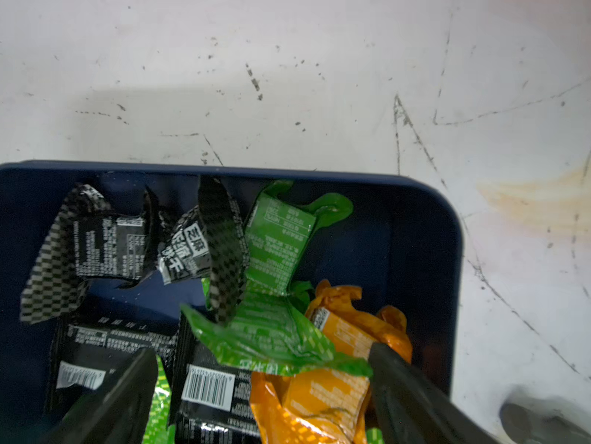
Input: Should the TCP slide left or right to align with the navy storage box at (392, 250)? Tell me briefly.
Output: Right, that's it.
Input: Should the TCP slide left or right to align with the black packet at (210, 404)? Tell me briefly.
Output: Left, that's it.
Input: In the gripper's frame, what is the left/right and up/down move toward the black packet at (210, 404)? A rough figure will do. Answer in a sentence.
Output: It's 0.03 m left and 0.05 m down in the gripper's frame.
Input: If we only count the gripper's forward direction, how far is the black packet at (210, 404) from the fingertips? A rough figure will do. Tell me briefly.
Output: Around 0.01 m forward.
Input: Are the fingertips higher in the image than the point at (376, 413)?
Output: Yes.
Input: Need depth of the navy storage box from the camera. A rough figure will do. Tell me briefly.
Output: 0.14 m or so.
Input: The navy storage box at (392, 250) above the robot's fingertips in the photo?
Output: Yes.
